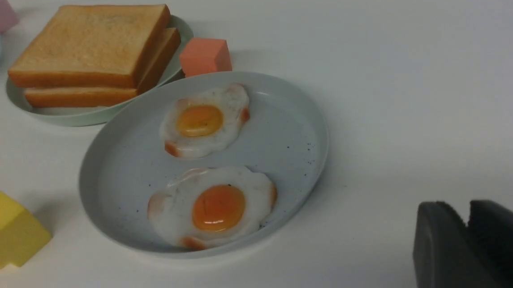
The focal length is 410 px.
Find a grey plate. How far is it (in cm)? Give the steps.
Location: (295, 144)
Edge pixels: (79, 192), (328, 140)
Apparent size = √((328 - 79)² + (192 - 140)²) = 254 px
True size ≈ 18.4 cm
Depth = focal length · true size / apparent size = 410 · 18.4 / 254 = 29.7 cm
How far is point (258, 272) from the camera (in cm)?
25.4
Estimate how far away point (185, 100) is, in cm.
36.8
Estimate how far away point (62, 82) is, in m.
0.37
